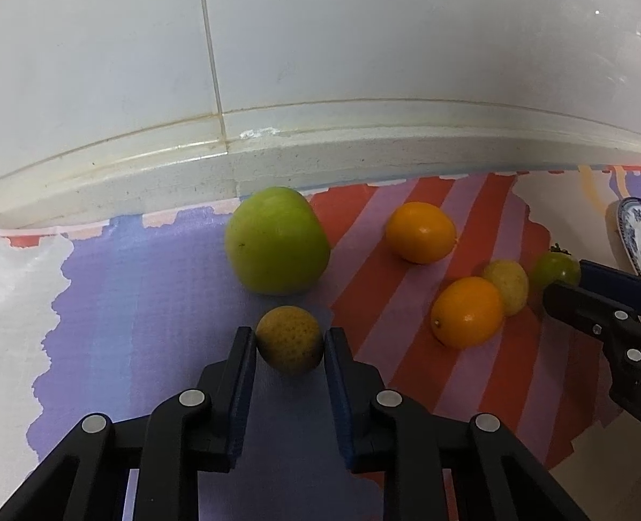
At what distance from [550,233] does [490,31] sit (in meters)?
0.14

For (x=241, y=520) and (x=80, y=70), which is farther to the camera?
(x=80, y=70)

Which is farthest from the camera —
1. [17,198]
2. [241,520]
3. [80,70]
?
[17,198]

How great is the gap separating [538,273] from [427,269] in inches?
2.47

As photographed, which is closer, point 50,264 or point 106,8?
point 106,8

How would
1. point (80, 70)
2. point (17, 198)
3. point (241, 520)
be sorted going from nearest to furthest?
point (241, 520)
point (80, 70)
point (17, 198)

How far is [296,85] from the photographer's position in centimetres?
16.4

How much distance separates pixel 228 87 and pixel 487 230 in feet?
0.58

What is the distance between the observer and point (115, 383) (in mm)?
121

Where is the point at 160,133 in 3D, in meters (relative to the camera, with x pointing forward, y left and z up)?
(0.162, 0.090, 0.073)

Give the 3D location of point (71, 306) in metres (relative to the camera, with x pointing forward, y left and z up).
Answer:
(0.146, 0.140, -0.027)

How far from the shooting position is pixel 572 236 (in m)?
0.19

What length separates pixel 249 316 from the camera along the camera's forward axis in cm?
14.8

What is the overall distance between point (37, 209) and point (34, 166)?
2.9 centimetres

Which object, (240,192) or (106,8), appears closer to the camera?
(106,8)

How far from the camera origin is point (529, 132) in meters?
0.21

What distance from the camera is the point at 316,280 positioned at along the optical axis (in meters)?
0.15

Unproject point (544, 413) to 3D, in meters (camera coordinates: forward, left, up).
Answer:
(0.114, -0.106, -0.070)

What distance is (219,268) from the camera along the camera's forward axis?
16.4cm

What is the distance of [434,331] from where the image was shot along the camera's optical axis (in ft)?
0.45

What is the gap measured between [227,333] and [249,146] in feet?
0.33

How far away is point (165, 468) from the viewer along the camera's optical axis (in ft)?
0.16

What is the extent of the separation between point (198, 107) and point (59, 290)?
0.14 metres
